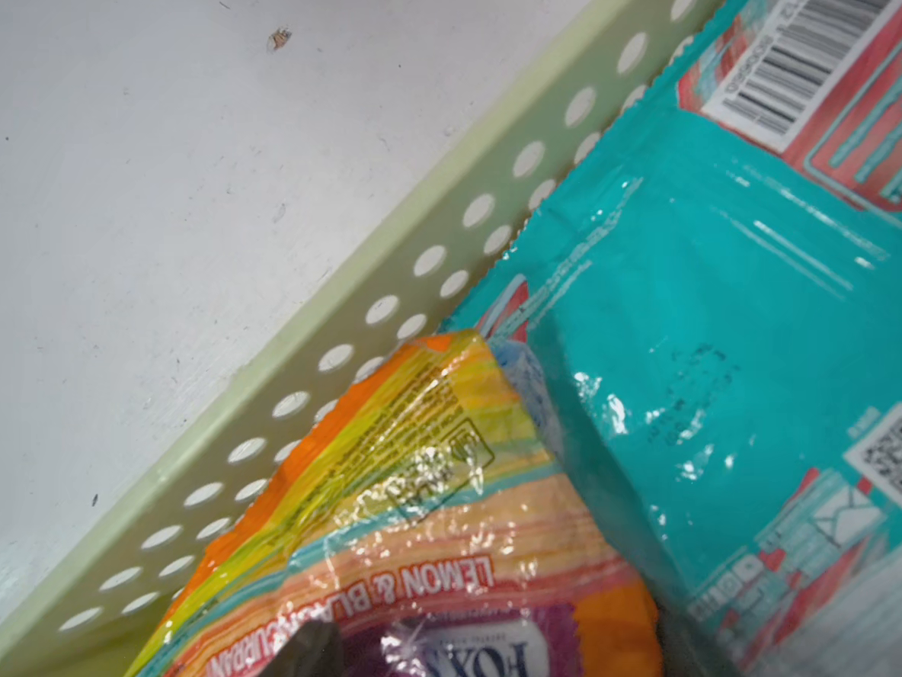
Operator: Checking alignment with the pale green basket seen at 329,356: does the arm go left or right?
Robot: Left.
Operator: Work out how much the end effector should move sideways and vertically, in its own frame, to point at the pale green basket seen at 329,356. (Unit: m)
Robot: Left by 0.036 m; up by 0.032 m.
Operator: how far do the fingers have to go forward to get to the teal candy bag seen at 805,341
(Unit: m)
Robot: 0.026 m.
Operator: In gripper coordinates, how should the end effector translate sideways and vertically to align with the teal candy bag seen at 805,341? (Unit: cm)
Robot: Right by 6.0 cm; up by 4.5 cm.
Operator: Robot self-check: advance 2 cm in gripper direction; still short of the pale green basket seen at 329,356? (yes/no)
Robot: Yes.
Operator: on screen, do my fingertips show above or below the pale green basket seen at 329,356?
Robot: Below.
